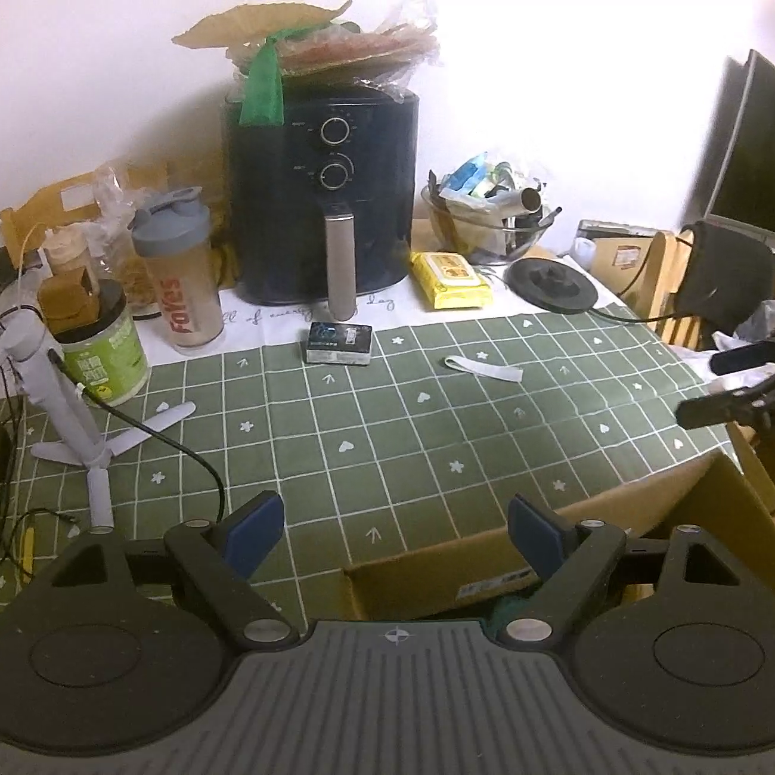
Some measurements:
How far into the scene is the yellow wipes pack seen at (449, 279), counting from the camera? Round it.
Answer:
The distance between the lens and the yellow wipes pack seen at (449, 279) is 59 cm.
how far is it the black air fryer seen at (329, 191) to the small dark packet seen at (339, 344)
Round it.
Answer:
Going straight from the black air fryer seen at (329, 191) to the small dark packet seen at (339, 344) covers 18 cm.
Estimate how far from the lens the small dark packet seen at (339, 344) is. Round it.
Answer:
Measured from the camera, the small dark packet seen at (339, 344) is 50 cm away.
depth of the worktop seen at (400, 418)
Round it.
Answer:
The worktop seen at (400, 418) lies at roughly 46 cm from the camera.
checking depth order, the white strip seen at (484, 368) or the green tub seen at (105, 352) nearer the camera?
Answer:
Comparing the white strip seen at (484, 368) with the green tub seen at (105, 352), the nearer to the camera is the green tub.
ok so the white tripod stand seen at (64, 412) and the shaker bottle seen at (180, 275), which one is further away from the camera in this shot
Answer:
In terms of distance to the camera, between the white tripod stand seen at (64, 412) and the shaker bottle seen at (180, 275) the larger belongs to the shaker bottle.
